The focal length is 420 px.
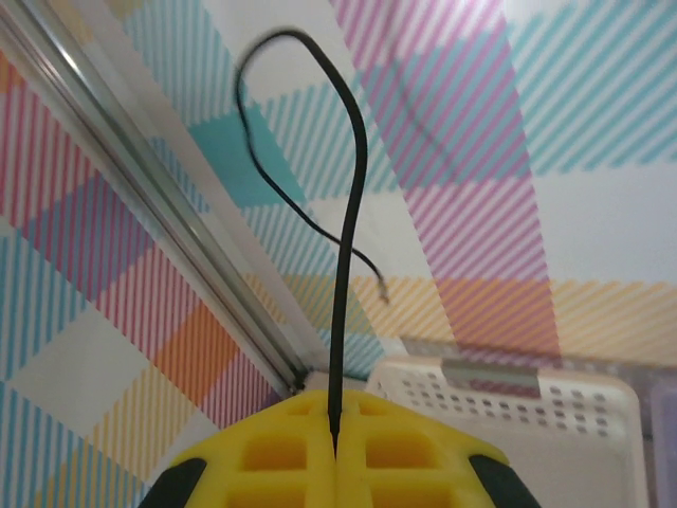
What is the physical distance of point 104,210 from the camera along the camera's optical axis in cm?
39.1

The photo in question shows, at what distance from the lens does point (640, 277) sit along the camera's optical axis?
0.856ft

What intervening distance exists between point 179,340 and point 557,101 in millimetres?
413

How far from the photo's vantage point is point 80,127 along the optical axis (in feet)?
1.21

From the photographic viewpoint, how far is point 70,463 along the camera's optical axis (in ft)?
1.20

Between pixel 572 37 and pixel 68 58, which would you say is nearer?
pixel 572 37

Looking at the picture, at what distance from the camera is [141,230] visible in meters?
0.42

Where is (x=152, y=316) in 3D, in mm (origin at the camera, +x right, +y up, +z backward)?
(-187, -64, -431)

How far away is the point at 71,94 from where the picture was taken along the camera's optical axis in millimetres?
350

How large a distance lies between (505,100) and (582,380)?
0.724 ft

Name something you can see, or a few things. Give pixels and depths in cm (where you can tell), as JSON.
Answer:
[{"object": "white basket", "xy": [529, 422], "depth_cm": 36.5}, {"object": "black cable", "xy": [348, 211]}]

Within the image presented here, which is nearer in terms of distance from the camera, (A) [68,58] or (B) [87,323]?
(A) [68,58]

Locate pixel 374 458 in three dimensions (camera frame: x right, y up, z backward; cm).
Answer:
(0.7, -3.5, -7.1)

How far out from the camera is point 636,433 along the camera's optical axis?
0.27 m

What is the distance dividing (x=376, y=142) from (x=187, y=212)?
23.7 cm

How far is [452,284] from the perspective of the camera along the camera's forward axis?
34.1 centimetres

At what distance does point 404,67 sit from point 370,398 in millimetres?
209

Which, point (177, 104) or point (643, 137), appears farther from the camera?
point (177, 104)
